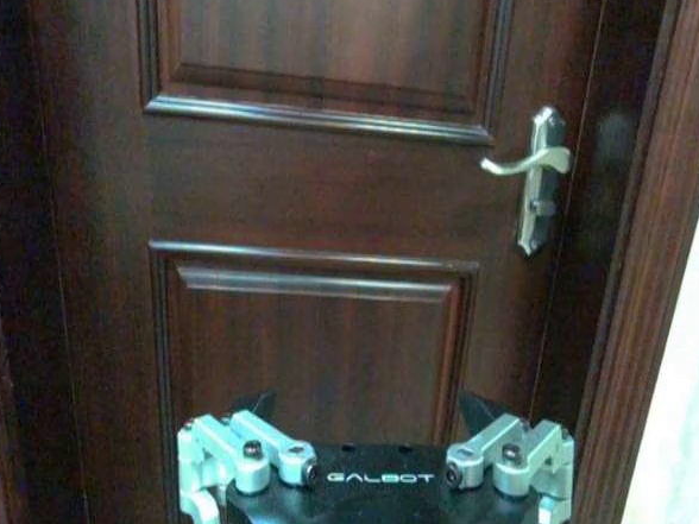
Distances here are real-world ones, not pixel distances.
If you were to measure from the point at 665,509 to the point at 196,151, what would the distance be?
74.1cm

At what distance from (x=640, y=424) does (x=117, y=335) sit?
27.00 inches

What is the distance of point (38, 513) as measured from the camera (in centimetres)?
48.6

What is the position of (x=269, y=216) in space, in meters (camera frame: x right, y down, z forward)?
(-0.107, -0.045, 0.513)

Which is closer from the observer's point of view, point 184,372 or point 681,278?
point 681,278

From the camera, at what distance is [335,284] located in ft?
1.77

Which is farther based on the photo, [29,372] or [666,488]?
[666,488]

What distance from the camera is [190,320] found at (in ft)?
1.75

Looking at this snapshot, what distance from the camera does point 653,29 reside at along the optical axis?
0.42 metres

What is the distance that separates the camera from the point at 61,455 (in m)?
0.52

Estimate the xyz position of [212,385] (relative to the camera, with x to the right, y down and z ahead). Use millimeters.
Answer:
(-199, 135, 557)

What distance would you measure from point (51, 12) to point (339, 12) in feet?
1.08

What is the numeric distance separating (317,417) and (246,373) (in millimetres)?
118

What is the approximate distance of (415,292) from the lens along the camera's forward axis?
1.807 feet

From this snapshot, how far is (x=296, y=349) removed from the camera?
21.87 inches

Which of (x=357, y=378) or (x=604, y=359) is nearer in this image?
(x=604, y=359)

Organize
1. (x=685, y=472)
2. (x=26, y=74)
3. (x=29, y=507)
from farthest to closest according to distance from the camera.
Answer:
1. (x=685, y=472)
2. (x=29, y=507)
3. (x=26, y=74)

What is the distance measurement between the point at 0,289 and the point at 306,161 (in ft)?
1.16

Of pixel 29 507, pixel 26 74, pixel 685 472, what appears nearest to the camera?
pixel 26 74

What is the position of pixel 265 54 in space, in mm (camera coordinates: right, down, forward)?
(-102, -190, 474)

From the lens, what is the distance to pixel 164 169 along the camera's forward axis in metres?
0.49

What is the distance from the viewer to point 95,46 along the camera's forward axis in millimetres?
456

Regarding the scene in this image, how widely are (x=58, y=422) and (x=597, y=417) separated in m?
0.70
